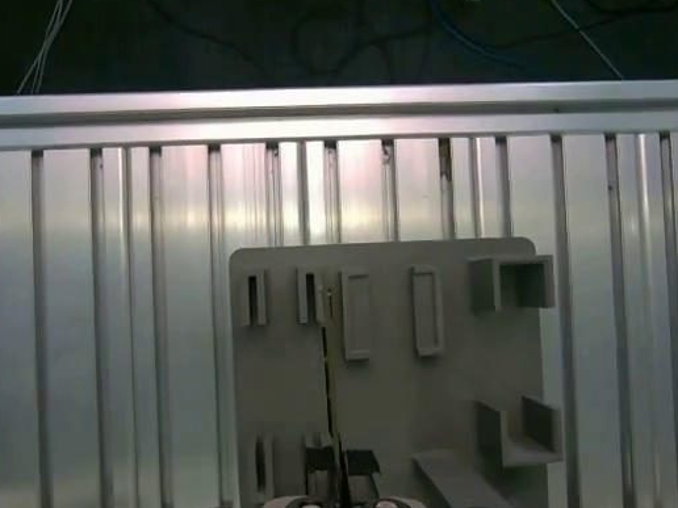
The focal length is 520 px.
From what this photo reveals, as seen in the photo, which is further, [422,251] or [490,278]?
[422,251]

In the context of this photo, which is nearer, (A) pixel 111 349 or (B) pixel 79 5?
(A) pixel 111 349

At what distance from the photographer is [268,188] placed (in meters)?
0.357

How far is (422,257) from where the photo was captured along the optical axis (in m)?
0.353

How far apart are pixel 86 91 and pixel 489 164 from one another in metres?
1.046

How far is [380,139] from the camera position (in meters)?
0.367

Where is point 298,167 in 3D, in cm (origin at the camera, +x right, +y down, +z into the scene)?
(-2.8, -5.9, 35.9)

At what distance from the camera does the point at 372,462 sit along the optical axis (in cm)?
14.8

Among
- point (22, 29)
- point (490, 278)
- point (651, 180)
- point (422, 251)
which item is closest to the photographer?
point (490, 278)

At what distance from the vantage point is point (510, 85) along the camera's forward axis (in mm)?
374

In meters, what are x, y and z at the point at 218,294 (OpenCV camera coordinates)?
(-0.081, 0.027, 0.346)

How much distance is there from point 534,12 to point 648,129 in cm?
101.2

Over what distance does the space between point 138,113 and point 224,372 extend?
185 mm

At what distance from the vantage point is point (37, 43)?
1.121 meters

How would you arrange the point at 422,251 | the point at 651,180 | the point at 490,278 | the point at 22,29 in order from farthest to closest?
the point at 22,29, the point at 651,180, the point at 422,251, the point at 490,278

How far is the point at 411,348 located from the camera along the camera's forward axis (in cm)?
34.8

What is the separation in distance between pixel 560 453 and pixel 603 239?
15.2 centimetres

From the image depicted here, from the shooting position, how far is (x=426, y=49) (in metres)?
1.203

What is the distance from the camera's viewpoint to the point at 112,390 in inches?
13.16

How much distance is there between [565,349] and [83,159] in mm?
355

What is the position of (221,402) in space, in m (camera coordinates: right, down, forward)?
(-0.079, 0.100, 0.342)

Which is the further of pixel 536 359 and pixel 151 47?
pixel 151 47

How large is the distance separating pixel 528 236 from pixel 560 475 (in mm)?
166
